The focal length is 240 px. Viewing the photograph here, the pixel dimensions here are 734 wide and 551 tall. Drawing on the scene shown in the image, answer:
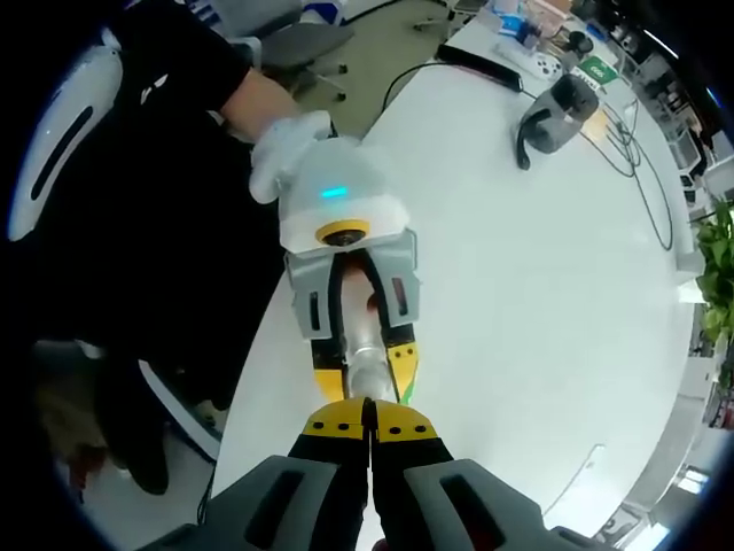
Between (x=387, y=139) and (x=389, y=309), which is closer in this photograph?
(x=389, y=309)

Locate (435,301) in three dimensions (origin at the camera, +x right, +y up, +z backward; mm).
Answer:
(58, -18, -239)

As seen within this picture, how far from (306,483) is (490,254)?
0.261 meters

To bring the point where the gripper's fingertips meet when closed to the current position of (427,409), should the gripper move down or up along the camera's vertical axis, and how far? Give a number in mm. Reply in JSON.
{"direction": "down", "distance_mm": 77}

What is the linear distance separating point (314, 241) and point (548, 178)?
0.338 metres

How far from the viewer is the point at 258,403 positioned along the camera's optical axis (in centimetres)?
22.0

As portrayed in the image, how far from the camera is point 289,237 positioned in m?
0.118

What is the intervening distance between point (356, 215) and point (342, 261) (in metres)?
0.065

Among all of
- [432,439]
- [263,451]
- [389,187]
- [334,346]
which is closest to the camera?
[432,439]

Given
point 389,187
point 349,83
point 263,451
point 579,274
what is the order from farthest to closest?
point 349,83 → point 579,274 → point 263,451 → point 389,187

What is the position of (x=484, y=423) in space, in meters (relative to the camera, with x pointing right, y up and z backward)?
(0.124, -0.162, -0.229)

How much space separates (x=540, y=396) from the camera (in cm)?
23.4

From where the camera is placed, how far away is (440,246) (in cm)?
24.5

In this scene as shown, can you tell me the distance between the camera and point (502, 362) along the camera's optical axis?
237 millimetres

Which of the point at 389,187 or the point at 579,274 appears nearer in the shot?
the point at 389,187

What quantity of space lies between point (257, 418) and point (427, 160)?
35.4 centimetres

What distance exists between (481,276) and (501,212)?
84 mm

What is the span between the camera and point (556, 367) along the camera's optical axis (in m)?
0.239

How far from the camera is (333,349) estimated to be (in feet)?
0.536

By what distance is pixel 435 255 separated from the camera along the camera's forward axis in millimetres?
244

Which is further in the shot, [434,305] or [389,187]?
[434,305]

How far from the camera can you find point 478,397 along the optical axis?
0.232 m

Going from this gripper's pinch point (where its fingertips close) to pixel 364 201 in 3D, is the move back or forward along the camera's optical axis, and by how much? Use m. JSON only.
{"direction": "back", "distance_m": 0.025}

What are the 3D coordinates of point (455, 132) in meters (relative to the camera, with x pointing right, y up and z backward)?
(0.102, 0.197, -0.261)

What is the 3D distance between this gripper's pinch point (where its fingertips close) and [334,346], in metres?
0.056

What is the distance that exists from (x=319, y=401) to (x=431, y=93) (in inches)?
16.64

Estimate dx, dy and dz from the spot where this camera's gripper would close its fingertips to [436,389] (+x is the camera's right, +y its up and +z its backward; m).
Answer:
(0.050, -0.055, -0.104)
